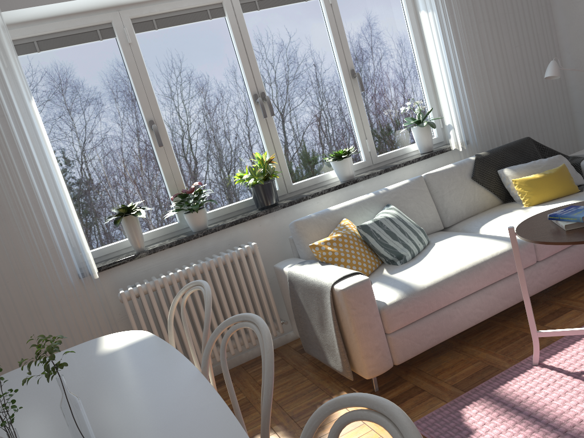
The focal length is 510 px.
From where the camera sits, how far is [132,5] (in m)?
3.26

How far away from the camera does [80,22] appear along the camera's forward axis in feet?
10.3

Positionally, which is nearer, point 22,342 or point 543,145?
point 22,342

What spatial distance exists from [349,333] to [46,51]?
249cm

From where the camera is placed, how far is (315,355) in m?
2.90

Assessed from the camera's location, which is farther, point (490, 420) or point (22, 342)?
point (22, 342)

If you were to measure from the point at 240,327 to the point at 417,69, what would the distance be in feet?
11.1

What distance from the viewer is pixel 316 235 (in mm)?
3176

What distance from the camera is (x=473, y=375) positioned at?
246 centimetres

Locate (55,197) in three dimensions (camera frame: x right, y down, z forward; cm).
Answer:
(-134, -17, 286)

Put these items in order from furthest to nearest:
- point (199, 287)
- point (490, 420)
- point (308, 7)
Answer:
point (308, 7) > point (490, 420) > point (199, 287)

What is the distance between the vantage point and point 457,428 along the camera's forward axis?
82.2 inches

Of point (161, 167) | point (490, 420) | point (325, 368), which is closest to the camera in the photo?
point (490, 420)

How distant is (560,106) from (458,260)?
240 centimetres

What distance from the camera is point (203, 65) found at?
11.4ft

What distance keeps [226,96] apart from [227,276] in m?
1.27

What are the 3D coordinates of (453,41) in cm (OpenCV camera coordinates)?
(123, -141, 385)

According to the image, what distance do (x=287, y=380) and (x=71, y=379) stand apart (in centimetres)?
151

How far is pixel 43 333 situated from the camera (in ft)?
9.41

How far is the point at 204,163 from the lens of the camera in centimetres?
351

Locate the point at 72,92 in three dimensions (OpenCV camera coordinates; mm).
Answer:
(-1380, -849, 3174)

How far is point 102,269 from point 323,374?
1443 millimetres
